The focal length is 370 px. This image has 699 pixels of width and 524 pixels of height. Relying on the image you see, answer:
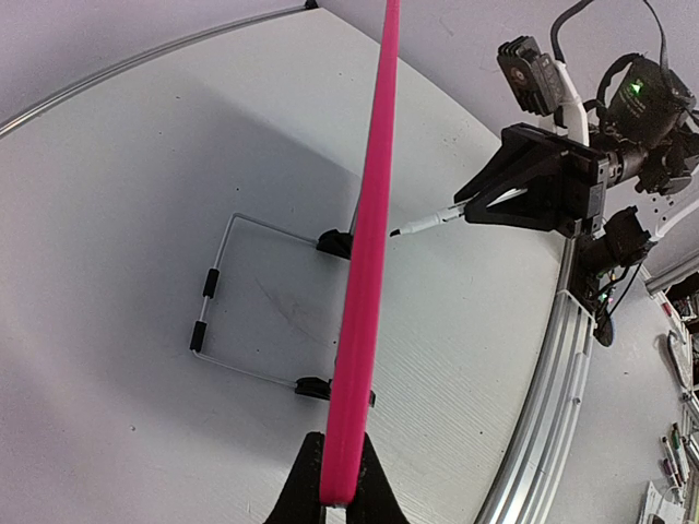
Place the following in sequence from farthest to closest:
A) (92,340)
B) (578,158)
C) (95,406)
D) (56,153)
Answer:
(56,153)
(92,340)
(95,406)
(578,158)

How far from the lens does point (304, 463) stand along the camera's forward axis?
0.07 meters

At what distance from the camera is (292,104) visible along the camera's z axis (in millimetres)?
506

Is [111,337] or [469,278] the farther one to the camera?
[469,278]

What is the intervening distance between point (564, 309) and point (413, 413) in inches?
12.96

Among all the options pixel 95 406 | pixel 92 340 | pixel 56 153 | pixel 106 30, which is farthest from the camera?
pixel 106 30

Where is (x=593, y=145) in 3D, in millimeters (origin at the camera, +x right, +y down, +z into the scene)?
(206, -89, 245)

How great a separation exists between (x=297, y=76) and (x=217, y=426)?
19.88 inches

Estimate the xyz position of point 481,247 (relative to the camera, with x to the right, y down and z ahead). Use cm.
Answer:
(20.2, -1.2, 50.7)

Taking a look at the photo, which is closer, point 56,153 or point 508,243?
point 56,153

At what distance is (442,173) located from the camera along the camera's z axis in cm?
55.5

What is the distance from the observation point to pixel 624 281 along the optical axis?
64.0 cm

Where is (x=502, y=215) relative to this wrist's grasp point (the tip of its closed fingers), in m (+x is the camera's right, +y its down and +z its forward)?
(0.116, -0.080, 0.153)

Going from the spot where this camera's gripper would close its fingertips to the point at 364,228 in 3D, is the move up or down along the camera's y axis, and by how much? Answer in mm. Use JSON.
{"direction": "up", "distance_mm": 57}

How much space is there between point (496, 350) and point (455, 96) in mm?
554

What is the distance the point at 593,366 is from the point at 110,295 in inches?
25.73

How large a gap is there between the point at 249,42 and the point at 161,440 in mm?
600

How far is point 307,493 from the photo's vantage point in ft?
0.21

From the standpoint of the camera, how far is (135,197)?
35.3cm

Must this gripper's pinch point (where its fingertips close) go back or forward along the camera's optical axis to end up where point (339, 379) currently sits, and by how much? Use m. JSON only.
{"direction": "back", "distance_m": 0.034}

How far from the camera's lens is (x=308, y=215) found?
0.42 m

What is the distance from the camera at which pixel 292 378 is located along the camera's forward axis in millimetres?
327

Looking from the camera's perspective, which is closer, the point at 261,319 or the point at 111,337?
the point at 111,337

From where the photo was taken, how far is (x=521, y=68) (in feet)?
0.67

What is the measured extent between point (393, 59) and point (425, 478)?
1.194ft

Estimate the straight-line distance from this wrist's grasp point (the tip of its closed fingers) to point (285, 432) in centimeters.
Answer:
23.7

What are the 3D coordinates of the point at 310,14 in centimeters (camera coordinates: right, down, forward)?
(-6.2, -51.5, 68.0)
